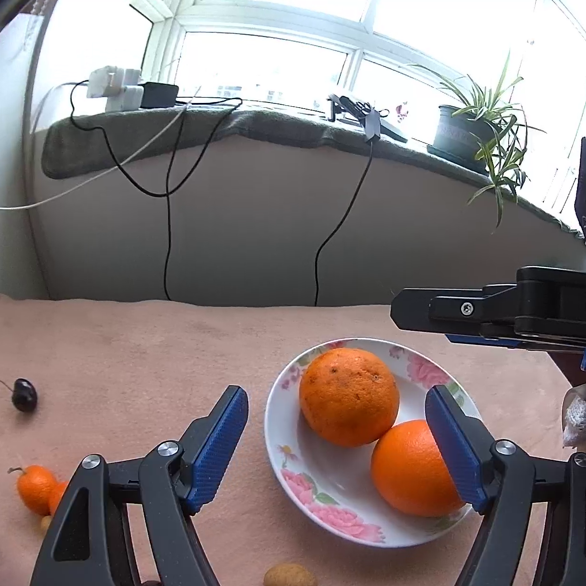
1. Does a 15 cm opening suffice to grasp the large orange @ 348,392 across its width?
Yes.
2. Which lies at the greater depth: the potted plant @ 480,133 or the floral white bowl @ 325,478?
Comparing how far the potted plant @ 480,133 and the floral white bowl @ 325,478 are from the camera, the farther is the potted plant.
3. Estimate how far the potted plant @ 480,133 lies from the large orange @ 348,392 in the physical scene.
The distance of the large orange @ 348,392 from the potted plant @ 480,133 is about 50.8 cm.
